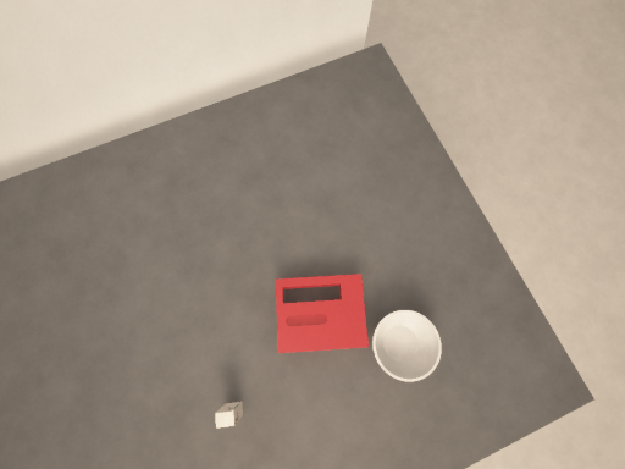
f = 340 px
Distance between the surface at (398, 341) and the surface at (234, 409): 25.9 cm
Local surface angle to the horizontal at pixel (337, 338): 0°
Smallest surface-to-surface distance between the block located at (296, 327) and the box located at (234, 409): 8.9 cm
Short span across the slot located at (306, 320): 1.6 cm
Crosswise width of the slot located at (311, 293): 2.5 cm
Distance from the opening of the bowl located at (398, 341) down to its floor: 3.6 cm
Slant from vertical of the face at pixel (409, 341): 90°
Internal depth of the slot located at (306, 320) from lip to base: 0.8 cm
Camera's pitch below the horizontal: 75°
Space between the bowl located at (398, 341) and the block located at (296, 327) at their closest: 0.7 cm
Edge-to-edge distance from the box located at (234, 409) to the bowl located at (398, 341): 20.8 cm
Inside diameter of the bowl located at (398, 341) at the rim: 9.2 cm
